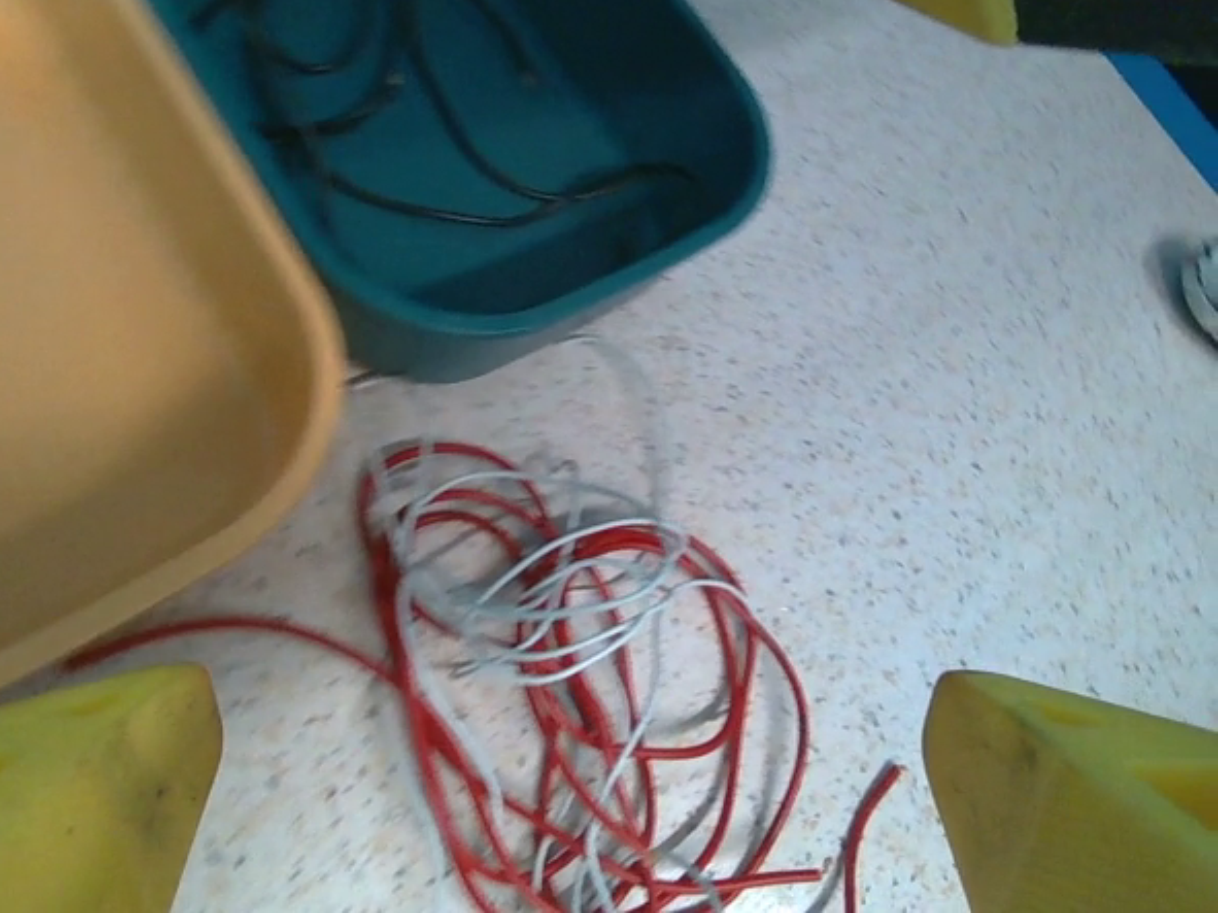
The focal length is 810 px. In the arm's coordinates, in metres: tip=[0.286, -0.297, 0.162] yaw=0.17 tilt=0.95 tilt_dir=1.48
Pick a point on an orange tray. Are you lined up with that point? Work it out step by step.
Orange tray: pixel (120, 361)
Going straight down, the gripper lands at: (389, 751)
Gap right in the image ≈ -0.089 m
Gap up in the image ≈ 0.104 m
Image right, in the arm's axes = (cos(yaw), sin(yaw)) = (cos(0.17), sin(0.17)) = (0.986, 0.169)
Image up, in the arm's axes = (-sin(yaw), cos(yaw)) = (-0.169, 0.986)
Move = gap right * image right + gap up * image up = -0.089 * (0.986, 0.169) + 0.104 * (-0.169, 0.986) = (-0.105, 0.088) m
Goal = tip + move = (0.286, -0.297) + (-0.105, 0.088) = (0.181, -0.209) m
Distance to move = sqrt((-0.105)^2 + 0.088^2) = 0.137 m
Lined up (within 0.02 m)? 0.137 >= 0.02, so no
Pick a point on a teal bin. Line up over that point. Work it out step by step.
Teal bin: pixel (580, 73)
Going straight down, the gripper lands at: (389, 751)
Gap right in the image ≈ 0.049 m
Gap up in the image ≈ 0.250 m
Image right, in the arm's axes = (cos(yaw), sin(yaw)) = (cos(0.17), sin(0.17)) = (0.986, 0.169)
Image up, in the arm's axes = (-sin(yaw), cos(yaw)) = (-0.169, 0.986)
Move = gap right * image right + gap up * image up = 0.049 * (0.986, 0.169) + 0.250 * (-0.169, 0.986) = (0.006, 0.255) m
Goal = tip + move = (0.286, -0.297) + (0.006, 0.255) = (0.292, -0.042) m
Distance to move = sqrt(0.006^2 + 0.255^2) = 0.255 m
Lined up before moving (within 0.02 m)? 0.255 >= 0.02, so no
